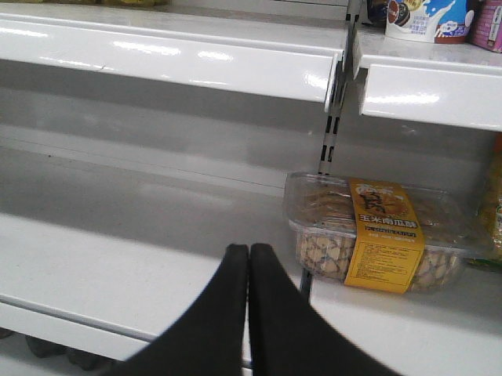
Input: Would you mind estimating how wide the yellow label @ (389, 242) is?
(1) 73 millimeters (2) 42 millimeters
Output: (1)
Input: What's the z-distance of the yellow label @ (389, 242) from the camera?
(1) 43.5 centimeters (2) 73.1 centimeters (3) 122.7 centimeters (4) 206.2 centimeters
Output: (1)
